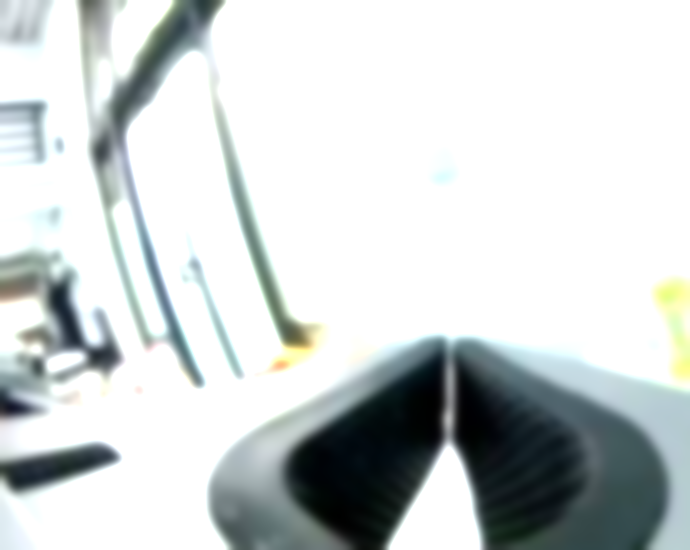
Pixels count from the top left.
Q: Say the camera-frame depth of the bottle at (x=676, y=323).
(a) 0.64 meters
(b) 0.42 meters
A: b
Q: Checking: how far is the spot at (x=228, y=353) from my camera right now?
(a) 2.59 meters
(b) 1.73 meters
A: a
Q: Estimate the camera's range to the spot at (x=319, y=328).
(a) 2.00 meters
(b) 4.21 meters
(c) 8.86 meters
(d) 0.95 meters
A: a
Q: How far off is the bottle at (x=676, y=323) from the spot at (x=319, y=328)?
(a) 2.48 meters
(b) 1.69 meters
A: b
